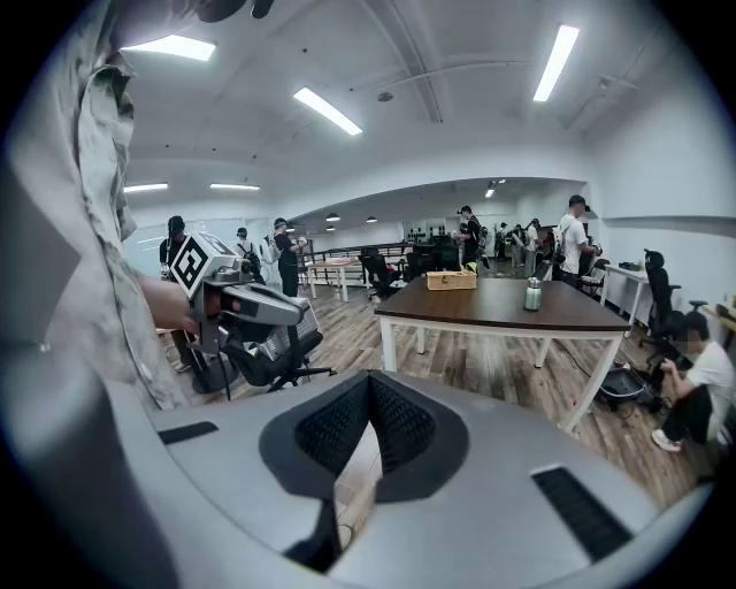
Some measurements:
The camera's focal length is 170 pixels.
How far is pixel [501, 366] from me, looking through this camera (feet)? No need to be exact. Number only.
4
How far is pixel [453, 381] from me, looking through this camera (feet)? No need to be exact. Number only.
4
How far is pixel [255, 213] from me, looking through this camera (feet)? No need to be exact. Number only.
15
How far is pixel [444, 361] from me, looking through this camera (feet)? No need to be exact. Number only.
5
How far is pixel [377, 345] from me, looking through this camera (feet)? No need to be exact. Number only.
6
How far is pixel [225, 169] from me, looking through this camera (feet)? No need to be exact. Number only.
11
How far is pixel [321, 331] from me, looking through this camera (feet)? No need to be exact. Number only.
8
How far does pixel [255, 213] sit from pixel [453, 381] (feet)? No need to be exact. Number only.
21
